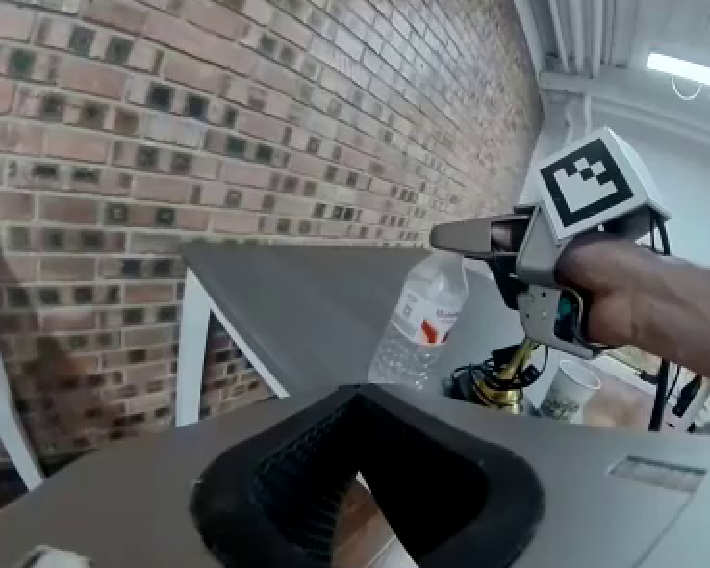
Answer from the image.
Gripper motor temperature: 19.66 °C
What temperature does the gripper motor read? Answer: 19.66 °C
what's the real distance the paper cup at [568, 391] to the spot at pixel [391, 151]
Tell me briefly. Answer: My estimate is 90.0 cm.
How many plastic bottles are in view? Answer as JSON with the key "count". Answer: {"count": 1}
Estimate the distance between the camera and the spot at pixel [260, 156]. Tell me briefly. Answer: About 63.2 cm.
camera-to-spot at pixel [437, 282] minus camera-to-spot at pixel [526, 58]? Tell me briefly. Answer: Approximately -126.1 cm.
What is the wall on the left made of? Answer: Brick
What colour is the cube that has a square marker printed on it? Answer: The cube is white.
